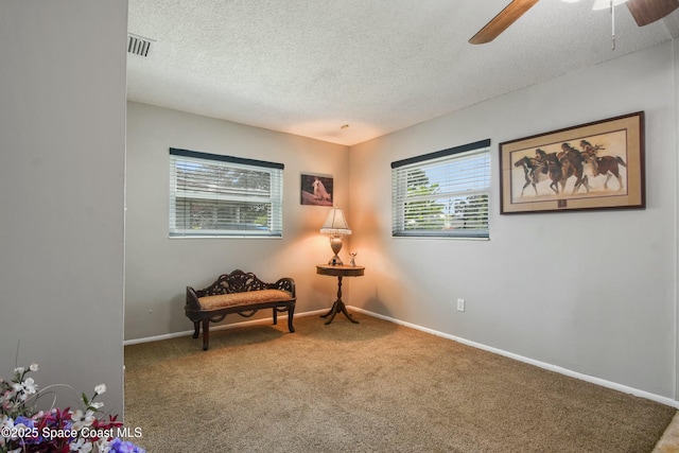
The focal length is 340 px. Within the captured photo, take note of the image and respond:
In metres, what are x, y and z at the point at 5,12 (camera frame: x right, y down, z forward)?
(-0.99, -0.63, 1.00)

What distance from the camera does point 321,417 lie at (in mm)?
2041

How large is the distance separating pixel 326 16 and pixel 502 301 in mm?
2759

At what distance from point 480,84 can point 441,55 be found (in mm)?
685

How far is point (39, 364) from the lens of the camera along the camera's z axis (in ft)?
3.37

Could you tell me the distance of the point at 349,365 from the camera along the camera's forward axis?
285 centimetres

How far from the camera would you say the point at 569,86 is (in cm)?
273

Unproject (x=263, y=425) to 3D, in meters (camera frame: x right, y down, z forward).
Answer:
(-0.44, 1.15, 1.95)

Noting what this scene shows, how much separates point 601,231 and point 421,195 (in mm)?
1821

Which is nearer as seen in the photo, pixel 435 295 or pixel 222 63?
pixel 222 63

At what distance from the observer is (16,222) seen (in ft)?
3.31

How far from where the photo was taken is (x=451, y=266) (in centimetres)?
360

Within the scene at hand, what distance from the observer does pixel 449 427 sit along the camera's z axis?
194 cm

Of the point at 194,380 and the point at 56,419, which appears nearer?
the point at 56,419

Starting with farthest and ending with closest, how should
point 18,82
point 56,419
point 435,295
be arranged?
1. point 435,295
2. point 18,82
3. point 56,419

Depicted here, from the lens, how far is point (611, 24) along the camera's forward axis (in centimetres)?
207

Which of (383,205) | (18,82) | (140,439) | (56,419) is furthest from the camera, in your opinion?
(383,205)

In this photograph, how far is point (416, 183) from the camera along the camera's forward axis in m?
4.08

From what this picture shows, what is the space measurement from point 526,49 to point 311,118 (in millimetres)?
2189

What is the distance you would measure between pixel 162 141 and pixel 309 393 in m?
2.91

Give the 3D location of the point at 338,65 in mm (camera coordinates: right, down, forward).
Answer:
(-4, -1246, 2623)

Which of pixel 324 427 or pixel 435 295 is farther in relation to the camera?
pixel 435 295

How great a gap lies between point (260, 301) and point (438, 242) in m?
2.03
